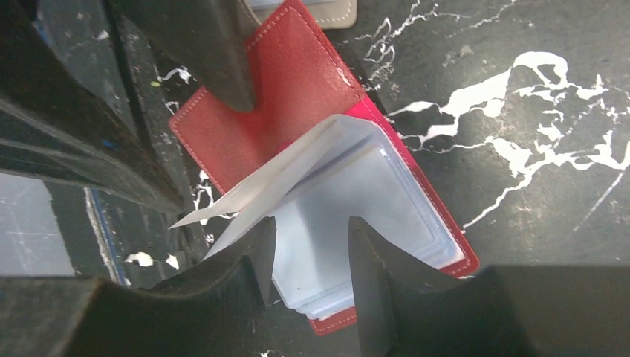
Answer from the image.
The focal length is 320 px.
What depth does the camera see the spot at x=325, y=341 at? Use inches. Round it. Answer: 8 in
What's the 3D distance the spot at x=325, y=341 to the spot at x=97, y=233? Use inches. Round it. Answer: 8 in
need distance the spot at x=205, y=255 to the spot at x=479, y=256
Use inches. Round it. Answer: 7 in
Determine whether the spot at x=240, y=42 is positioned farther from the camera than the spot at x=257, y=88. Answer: no
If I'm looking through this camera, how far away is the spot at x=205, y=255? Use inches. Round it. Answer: 9 in
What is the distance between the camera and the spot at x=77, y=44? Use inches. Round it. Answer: 9 in
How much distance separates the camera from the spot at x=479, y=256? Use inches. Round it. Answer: 6 in
